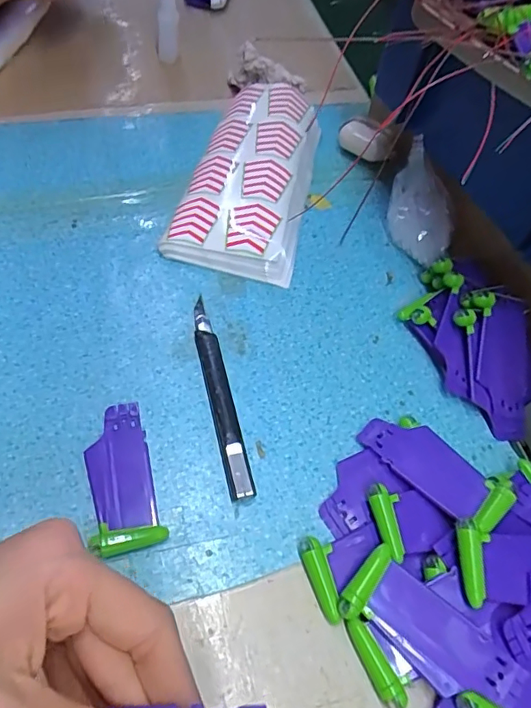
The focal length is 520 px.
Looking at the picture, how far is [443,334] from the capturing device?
0.376 metres

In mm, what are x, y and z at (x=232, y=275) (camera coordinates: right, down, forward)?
(-27, -63, 408)

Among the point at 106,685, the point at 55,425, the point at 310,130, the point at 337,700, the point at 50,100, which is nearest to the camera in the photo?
the point at 106,685

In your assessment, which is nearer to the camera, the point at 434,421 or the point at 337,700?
the point at 337,700

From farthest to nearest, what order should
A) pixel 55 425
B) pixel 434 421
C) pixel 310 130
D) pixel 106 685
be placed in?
pixel 310 130 > pixel 434 421 > pixel 55 425 > pixel 106 685

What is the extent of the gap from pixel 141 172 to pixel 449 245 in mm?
276

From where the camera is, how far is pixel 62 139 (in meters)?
0.460

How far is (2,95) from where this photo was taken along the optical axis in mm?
503

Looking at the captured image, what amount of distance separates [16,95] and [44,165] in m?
0.143

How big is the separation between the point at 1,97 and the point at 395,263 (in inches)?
17.06

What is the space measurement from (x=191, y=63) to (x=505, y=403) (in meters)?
0.517

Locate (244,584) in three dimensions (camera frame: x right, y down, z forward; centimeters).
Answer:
(-1.3, 13.0, 30.0)

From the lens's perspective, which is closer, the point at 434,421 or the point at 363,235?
the point at 434,421

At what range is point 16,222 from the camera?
0.404 meters

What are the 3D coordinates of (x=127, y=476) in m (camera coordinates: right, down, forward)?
(-0.086, 0.076, 0.320)

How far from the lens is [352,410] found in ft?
1.198

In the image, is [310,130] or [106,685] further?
[310,130]

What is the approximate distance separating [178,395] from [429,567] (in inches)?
7.23

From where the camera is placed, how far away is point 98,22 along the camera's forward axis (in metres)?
0.566

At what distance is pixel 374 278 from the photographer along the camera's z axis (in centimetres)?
42.7

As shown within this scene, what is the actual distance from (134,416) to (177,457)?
1.54 inches

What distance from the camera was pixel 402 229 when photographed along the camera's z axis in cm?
44.0

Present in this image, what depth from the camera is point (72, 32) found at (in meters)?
0.554
